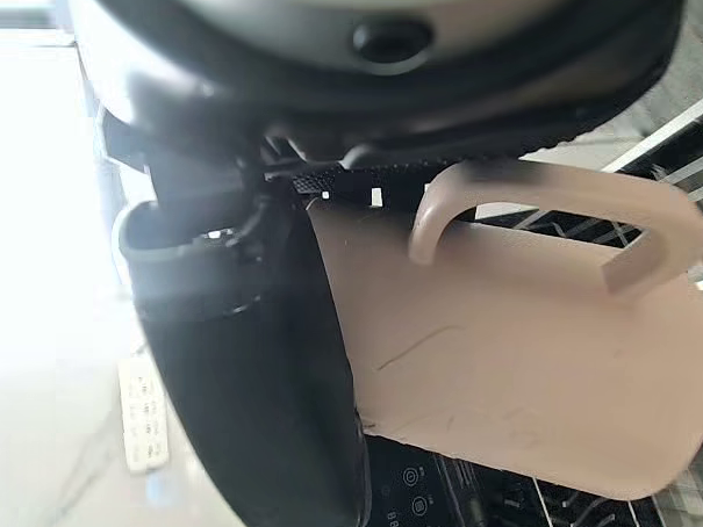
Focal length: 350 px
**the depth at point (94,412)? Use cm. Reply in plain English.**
Around 61 cm.

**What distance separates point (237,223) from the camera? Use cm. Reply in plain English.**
Its depth is about 6 cm.

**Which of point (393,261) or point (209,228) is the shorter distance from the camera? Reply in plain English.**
It looks like point (209,228) is nearer.

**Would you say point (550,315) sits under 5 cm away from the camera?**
no

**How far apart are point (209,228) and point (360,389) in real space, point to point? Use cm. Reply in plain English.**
Close to 6 cm.

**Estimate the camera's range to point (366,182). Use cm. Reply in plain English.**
About 10 cm from the camera.

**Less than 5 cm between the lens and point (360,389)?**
no

